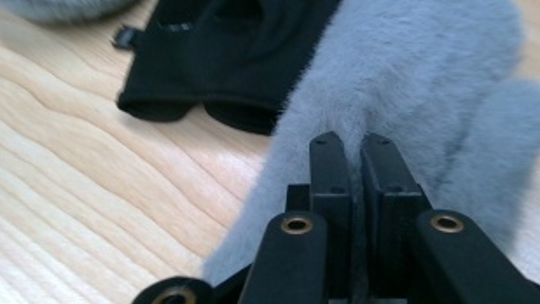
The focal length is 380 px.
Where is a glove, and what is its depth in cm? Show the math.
Position in the image: (373, 93)
Edge pixels: (290, 96), (515, 211)
Span in the image = √((515 - 290)² + (211 - 96)²) = 253 px
True span ≈ 9.3 cm
Distance = focal length · true span / span in the image = 380 · 9.3 / 253 = 14.0 cm
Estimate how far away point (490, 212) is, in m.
0.130
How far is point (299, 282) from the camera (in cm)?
5.5
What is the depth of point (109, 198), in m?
0.151
